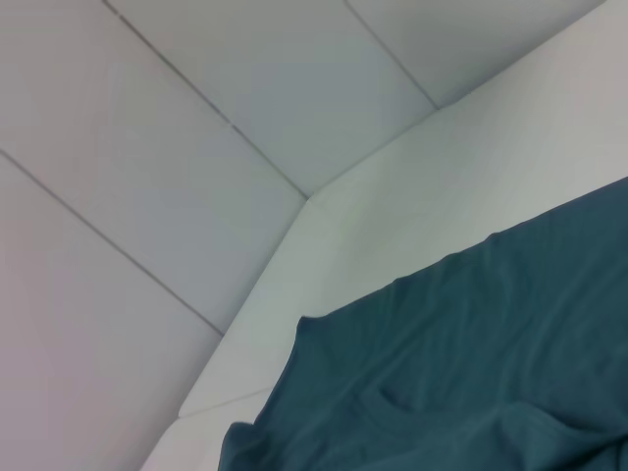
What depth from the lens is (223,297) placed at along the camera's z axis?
115.0 centimetres

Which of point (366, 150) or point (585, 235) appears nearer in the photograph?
point (585, 235)

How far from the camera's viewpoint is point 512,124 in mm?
786

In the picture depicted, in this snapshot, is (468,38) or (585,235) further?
(468,38)

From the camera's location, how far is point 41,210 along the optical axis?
1012 millimetres

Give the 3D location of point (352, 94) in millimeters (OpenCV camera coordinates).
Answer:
(62, -268, 1113)

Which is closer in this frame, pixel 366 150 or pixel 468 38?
pixel 468 38

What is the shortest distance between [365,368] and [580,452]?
295 mm

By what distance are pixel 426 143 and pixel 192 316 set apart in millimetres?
524

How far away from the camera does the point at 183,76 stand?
1.242m

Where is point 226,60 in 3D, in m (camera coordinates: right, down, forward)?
(-0.183, -0.349, 1.171)

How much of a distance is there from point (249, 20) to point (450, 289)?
2.310ft

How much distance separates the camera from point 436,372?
525 mm

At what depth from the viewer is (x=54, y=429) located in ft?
3.040

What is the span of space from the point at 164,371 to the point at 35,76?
0.572 m

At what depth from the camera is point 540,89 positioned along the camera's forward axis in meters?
0.796

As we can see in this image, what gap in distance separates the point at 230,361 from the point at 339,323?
287 millimetres

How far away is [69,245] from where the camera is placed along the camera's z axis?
102.0 centimetres

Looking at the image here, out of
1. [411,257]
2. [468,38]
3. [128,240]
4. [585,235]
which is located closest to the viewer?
[585,235]

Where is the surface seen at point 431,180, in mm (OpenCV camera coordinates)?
(162, -84, 864)

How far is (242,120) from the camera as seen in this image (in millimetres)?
1265

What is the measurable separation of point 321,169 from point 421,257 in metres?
0.606

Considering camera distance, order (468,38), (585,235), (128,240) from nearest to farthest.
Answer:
(585,235) < (468,38) < (128,240)
